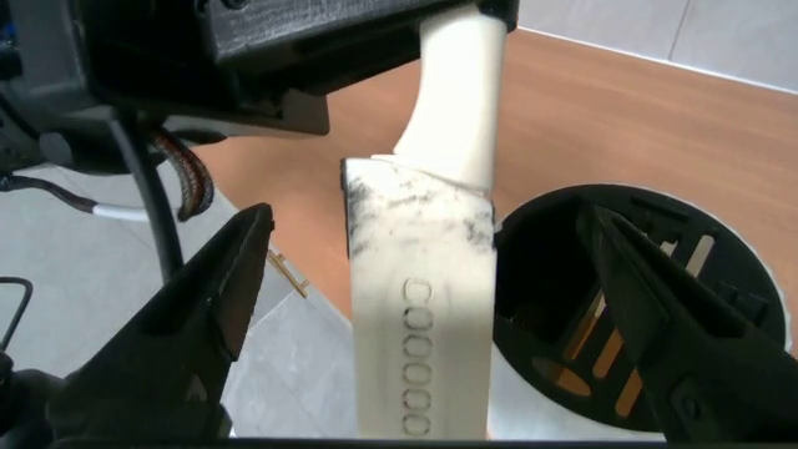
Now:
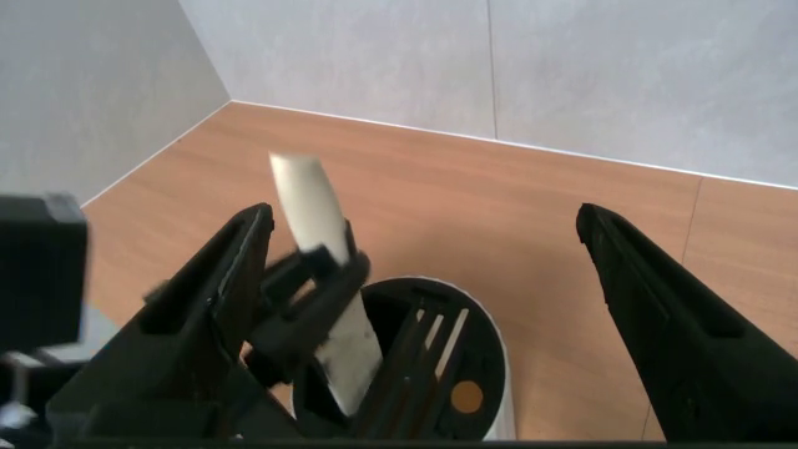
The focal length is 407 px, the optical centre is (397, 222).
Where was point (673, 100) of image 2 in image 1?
out of view
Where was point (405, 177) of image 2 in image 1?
[545, 91]
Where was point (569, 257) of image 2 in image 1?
[754, 210]
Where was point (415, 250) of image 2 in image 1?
[553, 172]
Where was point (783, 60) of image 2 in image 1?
out of view
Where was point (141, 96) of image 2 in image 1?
out of view
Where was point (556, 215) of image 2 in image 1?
[741, 158]
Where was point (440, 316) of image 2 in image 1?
[666, 239]
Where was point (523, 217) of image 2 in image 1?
[693, 155]
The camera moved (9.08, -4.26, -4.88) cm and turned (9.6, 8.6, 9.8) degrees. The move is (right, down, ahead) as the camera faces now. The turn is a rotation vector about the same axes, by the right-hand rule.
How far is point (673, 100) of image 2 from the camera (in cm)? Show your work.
Same point in image 1: out of view, so can't triangulate
Estimated depth ≈ 51.7 cm
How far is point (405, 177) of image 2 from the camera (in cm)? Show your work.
Same point in image 1: (545, 91)
Lens distortion: small
With the camera's turn undone = (545, 91) rotated by (-9.6, -8.6, -9.8) degrees = (458, 150)
Shift in x = 458 - 405 = 53 px
Pixels from centre = 458 - 397 = 61 px
Depth = (focal length · move right - pixels from centre · move ahead) / shift = (407 · 9.08 - 61 · (-4.88)) / 53 = (3695.56 - (-297.68)) / 53 = 3993.24 / 53 = 75.3 cm
